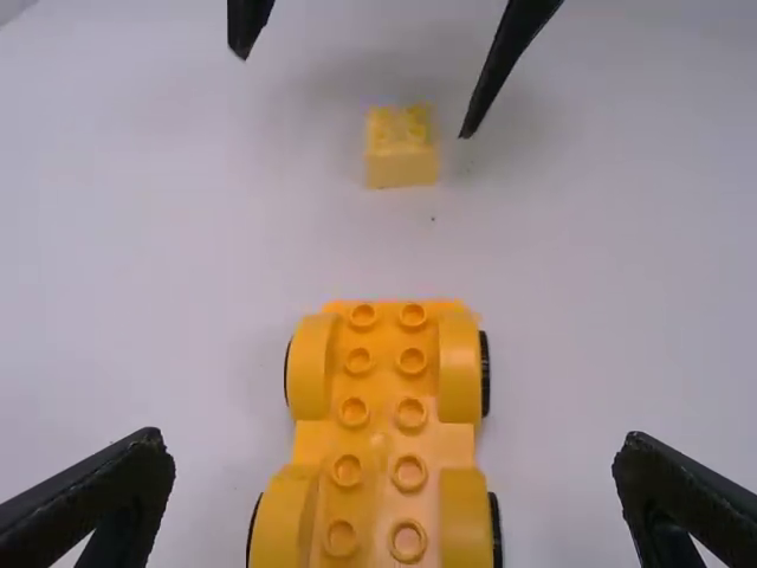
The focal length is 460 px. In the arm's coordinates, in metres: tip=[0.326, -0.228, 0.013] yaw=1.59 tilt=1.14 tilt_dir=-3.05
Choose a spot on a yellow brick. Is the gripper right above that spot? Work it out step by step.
Yellow brick: at (401, 147)
Going straight down, the gripper lands at: (408, 494)
Gap right in the image ≈ 0.002 m
Gap up in the image ≈ 0.145 m
Image right, in the arm's axes = (cos(yaw), sin(yaw)) = (cos(1.59), sin(1.59)) = (-0.019, 1.000)
Image up, in the arm's axes = (-sin(yaw), cos(yaw)) = (-1.000, -0.019)
Move = gap right * image right + gap up * image up = 0.002 * (-0.019, 1.000) + 0.145 * (-1.000, -0.019) = (-0.145, -0.001) m
New position = tip + move = (0.326, -0.228) + (-0.145, -0.001) = (0.181, -0.229) m
Distance to move = sqrt((-0.145)^2 + (-0.001)^2) = 0.145 m
Lined up (within 0.02 m)? 0.145 >= 0.02, so no
